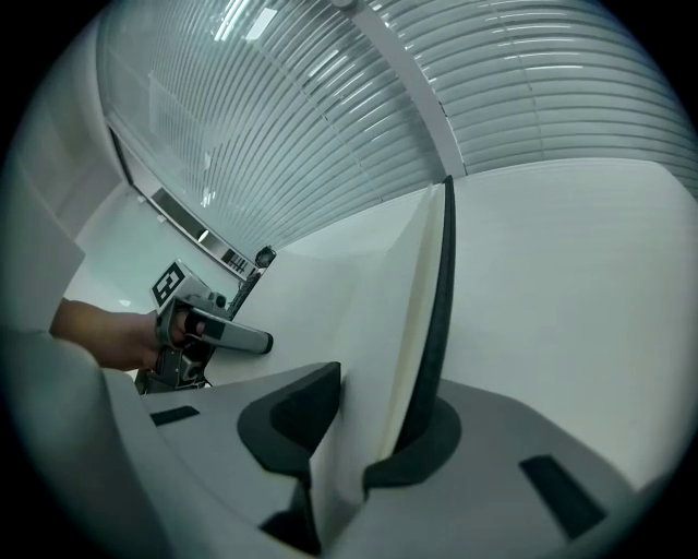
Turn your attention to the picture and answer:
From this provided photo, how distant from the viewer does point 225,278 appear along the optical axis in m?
1.914

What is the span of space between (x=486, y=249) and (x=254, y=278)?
0.647 metres

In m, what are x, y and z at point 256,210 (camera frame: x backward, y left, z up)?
(-0.568, 0.364, 0.266)

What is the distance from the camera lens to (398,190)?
0.322 meters

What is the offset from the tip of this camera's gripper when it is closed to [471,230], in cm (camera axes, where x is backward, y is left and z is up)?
(-5.2, -14.5, 10.7)

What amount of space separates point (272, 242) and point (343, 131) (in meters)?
0.601

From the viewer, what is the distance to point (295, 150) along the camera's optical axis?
0.324 meters

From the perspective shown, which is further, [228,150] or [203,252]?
[203,252]

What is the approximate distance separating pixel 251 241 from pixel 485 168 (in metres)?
0.989

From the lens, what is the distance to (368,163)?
0.983ft

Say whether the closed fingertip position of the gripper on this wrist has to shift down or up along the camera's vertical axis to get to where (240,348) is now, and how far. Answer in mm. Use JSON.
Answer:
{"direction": "down", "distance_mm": 23}

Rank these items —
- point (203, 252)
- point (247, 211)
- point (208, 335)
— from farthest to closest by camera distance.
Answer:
point (203, 252), point (247, 211), point (208, 335)

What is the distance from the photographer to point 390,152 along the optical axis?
265 millimetres

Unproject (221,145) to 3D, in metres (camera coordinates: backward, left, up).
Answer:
(-0.352, 0.401, 0.415)

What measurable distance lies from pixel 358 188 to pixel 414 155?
146mm

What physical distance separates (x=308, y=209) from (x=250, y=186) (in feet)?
0.782

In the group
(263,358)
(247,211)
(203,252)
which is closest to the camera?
(263,358)

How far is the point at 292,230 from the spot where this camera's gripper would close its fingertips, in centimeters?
57.7

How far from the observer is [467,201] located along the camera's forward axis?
0.185m

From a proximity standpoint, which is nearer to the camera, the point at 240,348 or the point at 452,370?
the point at 452,370

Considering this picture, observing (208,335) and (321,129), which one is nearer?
(208,335)

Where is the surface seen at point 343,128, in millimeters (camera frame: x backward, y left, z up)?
(-255, 13, 292)

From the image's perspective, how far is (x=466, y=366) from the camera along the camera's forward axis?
96 millimetres

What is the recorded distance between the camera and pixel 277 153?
34.2 cm

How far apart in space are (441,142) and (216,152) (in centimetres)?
65.0

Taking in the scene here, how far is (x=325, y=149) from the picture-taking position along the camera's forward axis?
11.94 inches

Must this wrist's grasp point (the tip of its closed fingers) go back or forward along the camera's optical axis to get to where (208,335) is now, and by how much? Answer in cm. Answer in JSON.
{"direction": "forward", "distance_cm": 3.0}
